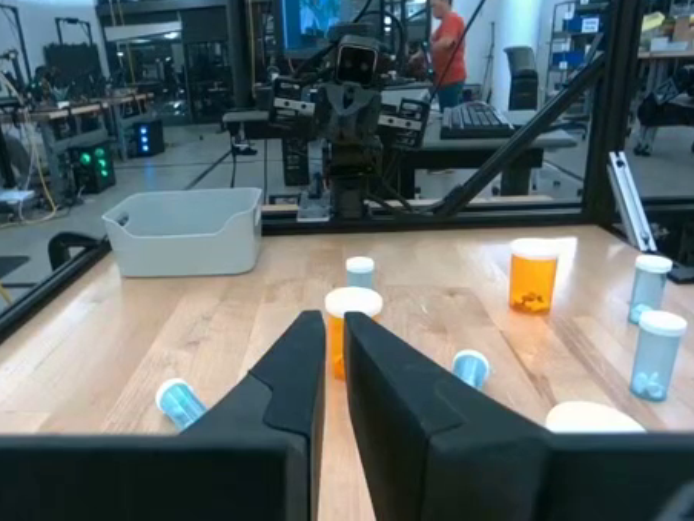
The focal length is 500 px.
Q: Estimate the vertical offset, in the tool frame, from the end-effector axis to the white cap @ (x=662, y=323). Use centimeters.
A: down: 10.8
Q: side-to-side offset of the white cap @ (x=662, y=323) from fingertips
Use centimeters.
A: right: 24.5
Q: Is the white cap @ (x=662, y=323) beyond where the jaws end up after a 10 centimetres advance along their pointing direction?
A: yes
